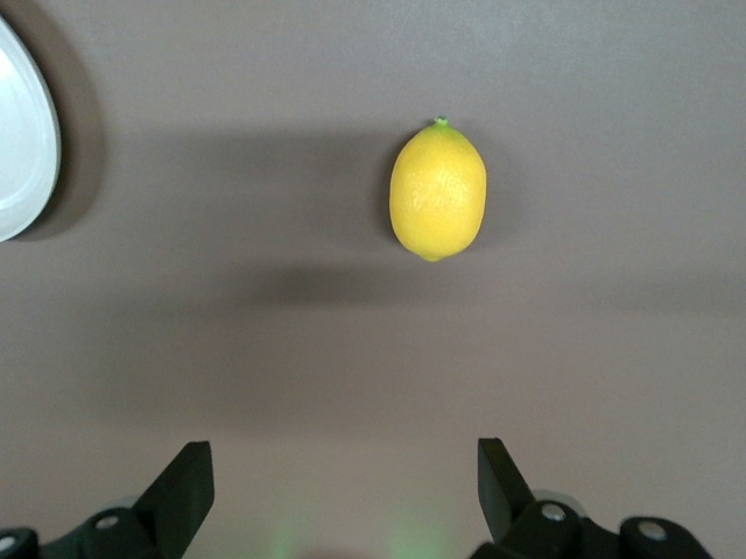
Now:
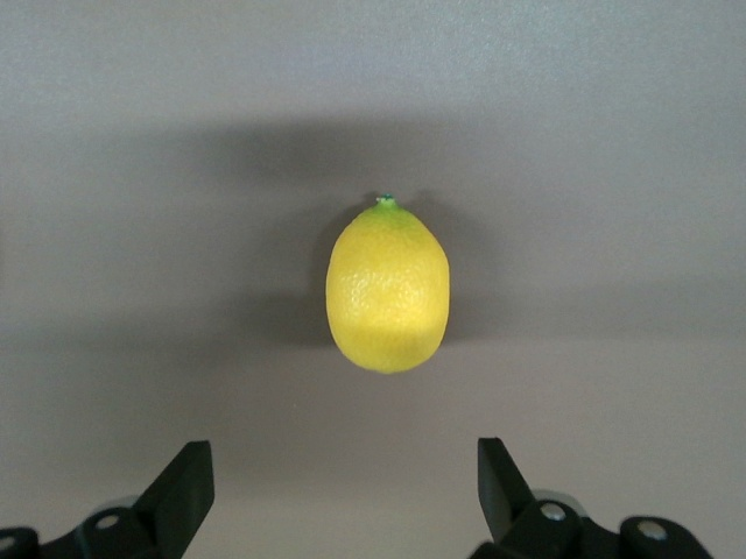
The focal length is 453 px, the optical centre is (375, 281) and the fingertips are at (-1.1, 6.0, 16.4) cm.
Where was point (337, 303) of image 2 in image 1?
[402, 195]
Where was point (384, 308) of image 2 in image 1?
[439, 196]
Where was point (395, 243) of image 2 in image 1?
[450, 149]
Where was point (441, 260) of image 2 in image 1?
[482, 167]
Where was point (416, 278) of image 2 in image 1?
[465, 176]
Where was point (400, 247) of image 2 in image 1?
[454, 152]
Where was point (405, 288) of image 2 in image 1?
[456, 182]
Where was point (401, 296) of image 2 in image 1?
[453, 189]
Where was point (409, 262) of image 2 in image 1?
[461, 163]
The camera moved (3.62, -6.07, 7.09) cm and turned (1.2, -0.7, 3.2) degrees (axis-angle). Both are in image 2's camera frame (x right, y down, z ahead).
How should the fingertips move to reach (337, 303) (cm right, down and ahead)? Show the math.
Match in image 1: (402, 195)
Lens distortion: small
Without the rotation = (402, 195) rotated by (-1.2, 0.7, -3.2) degrees = (403, 203)
Disparity in y = 203 - 303 = -100 px
Pixels from centre = 203 - 281 = -78 px
Depth = (focal length * move down - pixels from centre * move ahead) / disparity = (453 * (-6.07) - (-78) * 7.09) / (-100) = (-2749.71 - (-553.02)) / (-100) = -2196.69 / (-100) = 22.0 cm
Right of the camera = (x - centre x) * depth / focal length = (337 - 375) * 22.0 / 453 = -1.8 cm
Down from the camera = (y - centre y) * depth / focal length = (303 - 281) * 22.0 / 453 = 1.1 cm
Offset = (right, down, depth) - fingertips = (-1.8, 1.1, 22.0) - (-1.1, 6.0, 16.4) = (-0.7, -4.9, 5.6) cm
Between the fingers? no
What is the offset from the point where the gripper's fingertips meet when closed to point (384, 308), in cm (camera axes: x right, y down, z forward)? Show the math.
Match in image 1: (439, 196)
Lens distortion: small
Without the rotation = (439, 196) rotated by (-1.2, 0.7, -3.2) degrees = (440, 202)
Disparity in y = 202 - 308 = -106 px
Pixels from centre = 202 - 281 = -79 px
Depth = (focal length * move down - pixels from centre * move ahead) / disparity = (453 * (-6.07) - (-79) * 7.09) / (-106) = (-2749.71 - (-560.11)) / (-106) = -2189.6 / (-106) = 20.7 cm
Right of the camera = (x - centre x) * depth / focal length = (384 - 375) * 20.7 / 453 = 0.4 cm
Down from the camera = (y - centre y) * depth / focal length = (308 - 281) * 20.7 / 453 = 1.2 cm
Offset = (right, down, depth) - fingertips = (0.4, 1.2, 20.7) - (-1.1, 6.0, 16.4) = (1.5, -4.8, 4.3) cm
Between the fingers? no
